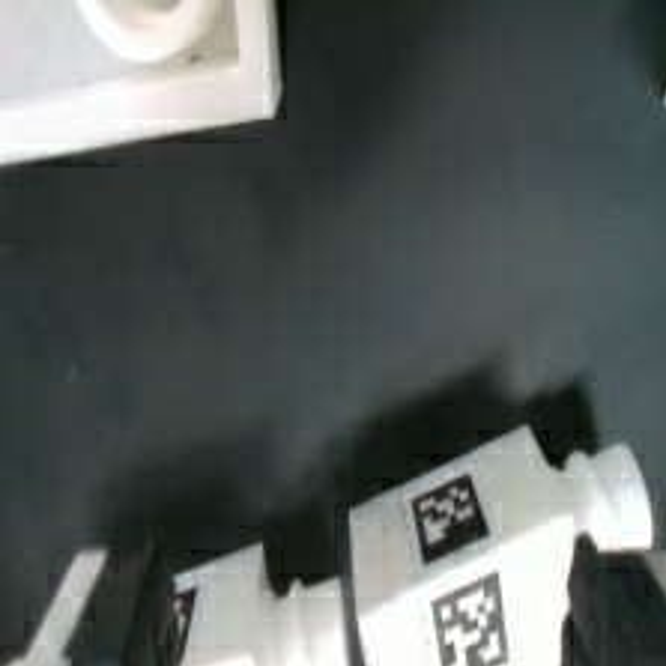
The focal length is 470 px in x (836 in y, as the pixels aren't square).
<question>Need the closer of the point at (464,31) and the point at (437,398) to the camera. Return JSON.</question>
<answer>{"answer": "point at (464,31)"}</answer>
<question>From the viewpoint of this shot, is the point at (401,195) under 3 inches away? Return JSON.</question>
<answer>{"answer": false}</answer>
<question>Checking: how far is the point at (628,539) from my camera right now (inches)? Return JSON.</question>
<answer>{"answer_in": 5.5}</answer>
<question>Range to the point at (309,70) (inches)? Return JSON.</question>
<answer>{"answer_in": 5.3}</answer>
